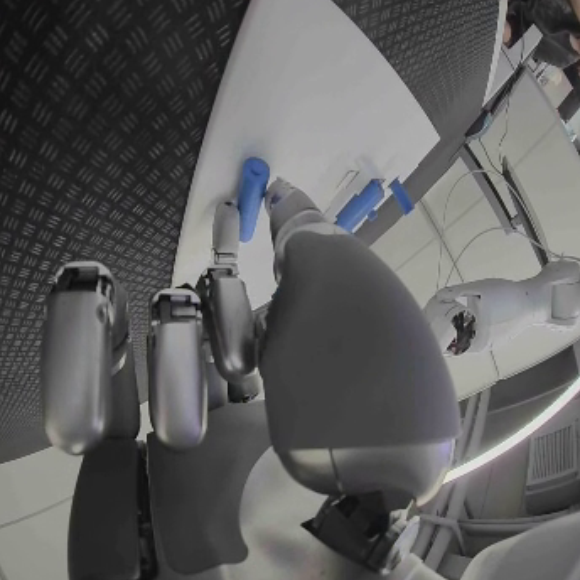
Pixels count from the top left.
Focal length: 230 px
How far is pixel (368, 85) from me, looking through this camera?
0.110 m
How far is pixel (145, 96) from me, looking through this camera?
0.053 m
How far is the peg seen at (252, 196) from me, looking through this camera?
0.113 m
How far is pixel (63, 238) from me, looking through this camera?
0.067 m
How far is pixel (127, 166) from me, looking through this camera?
0.068 m
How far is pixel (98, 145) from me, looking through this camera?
0.053 m
